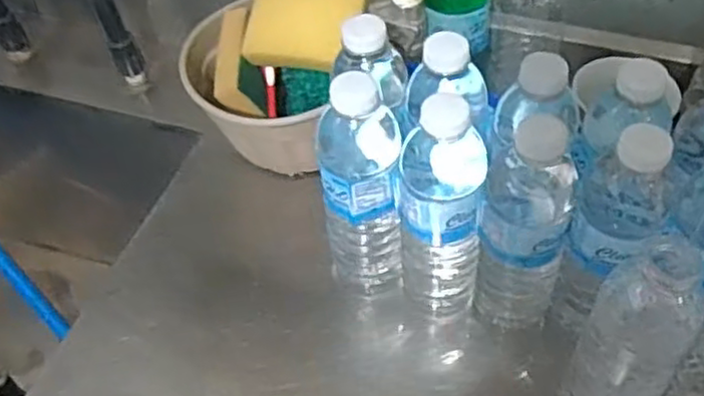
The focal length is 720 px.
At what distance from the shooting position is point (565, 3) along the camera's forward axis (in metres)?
0.71

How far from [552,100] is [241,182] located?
0.32m

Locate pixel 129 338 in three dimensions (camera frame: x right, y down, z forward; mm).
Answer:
(-181, 116, 598)

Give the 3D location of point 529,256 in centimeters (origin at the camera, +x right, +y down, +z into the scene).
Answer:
(12.1, 4.0, 48.0)

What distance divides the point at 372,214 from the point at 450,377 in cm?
15.6

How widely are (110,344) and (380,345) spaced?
0.22 meters

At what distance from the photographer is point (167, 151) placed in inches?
32.21

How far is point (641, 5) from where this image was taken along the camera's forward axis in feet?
2.25

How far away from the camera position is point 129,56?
30.36 inches

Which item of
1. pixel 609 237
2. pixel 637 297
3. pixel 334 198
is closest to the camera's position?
pixel 637 297

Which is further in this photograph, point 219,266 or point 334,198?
point 219,266

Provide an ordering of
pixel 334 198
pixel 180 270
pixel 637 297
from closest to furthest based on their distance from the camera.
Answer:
pixel 637 297, pixel 334 198, pixel 180 270

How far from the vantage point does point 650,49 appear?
2.041ft

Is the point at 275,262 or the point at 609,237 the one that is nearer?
the point at 609,237

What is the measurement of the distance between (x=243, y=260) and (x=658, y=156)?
0.37 m

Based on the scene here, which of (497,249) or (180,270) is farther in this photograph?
(180,270)

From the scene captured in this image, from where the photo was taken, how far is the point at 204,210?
2.185ft

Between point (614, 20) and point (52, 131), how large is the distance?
2.162 feet

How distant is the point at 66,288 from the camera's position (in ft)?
3.48

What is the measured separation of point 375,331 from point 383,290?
0.04m

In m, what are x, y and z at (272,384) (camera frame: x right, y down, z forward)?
(-0.063, 0.151, 0.577)

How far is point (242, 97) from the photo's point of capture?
0.65 m

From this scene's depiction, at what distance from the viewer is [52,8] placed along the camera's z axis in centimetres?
87.7
